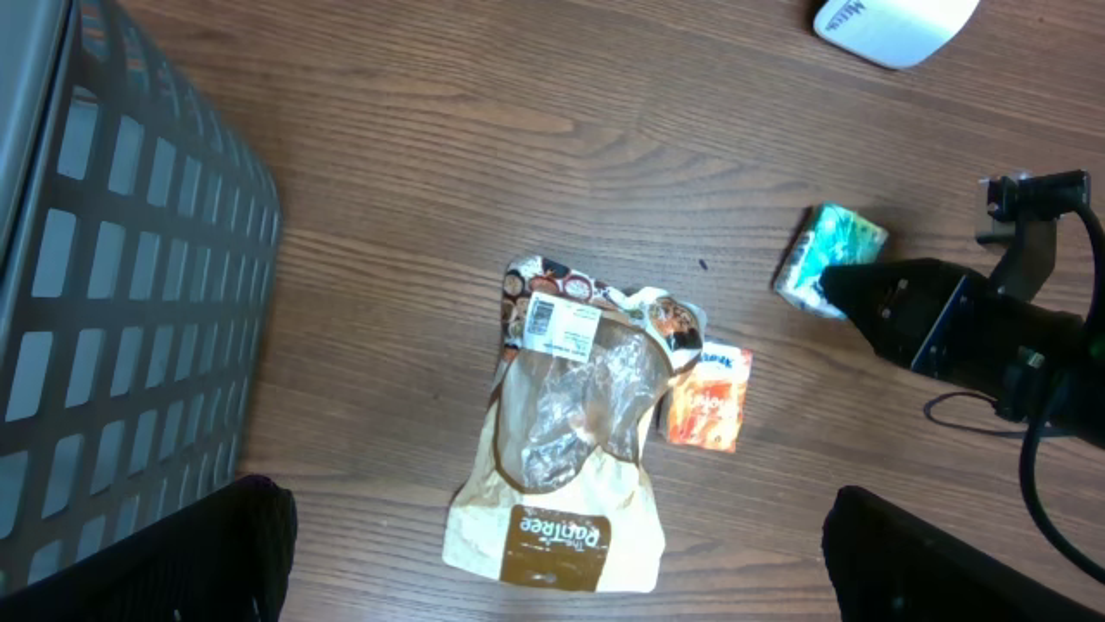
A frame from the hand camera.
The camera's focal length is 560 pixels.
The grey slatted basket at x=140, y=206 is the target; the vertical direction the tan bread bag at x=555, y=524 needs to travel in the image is up.
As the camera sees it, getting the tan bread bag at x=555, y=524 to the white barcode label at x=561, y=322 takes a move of 0.5 centimetres right, 13.5 centimetres up and 0.7 centimetres forward.
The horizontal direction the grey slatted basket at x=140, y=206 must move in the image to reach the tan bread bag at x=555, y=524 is right.
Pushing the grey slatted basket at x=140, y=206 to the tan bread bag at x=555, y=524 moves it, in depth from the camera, farther
